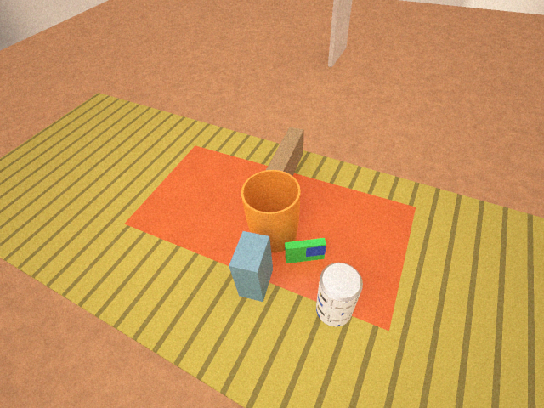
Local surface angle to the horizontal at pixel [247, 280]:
90 degrees
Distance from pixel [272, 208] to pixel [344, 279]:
26.6 centimeters
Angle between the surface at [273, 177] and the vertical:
0 degrees
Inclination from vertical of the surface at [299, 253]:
0 degrees
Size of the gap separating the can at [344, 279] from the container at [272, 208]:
11.6 centimeters
